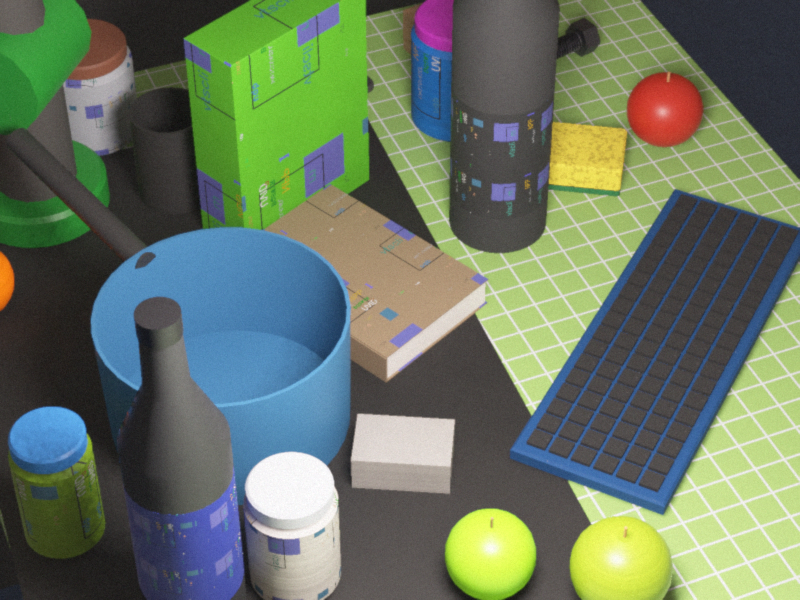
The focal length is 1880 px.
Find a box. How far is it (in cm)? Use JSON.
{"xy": [278, 107], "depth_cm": 159.1}
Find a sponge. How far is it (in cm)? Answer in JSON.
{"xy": [587, 159], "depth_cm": 171.8}
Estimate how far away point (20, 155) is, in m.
1.562
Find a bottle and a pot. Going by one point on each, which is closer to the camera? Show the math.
Bottle: at (178, 472), depth ≈ 123.3 cm
Pot: at (231, 324), depth ≈ 159.1 cm
Depths: 123.3 < 159.1
Answer: bottle
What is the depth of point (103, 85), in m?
1.714
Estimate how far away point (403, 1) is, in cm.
217.4
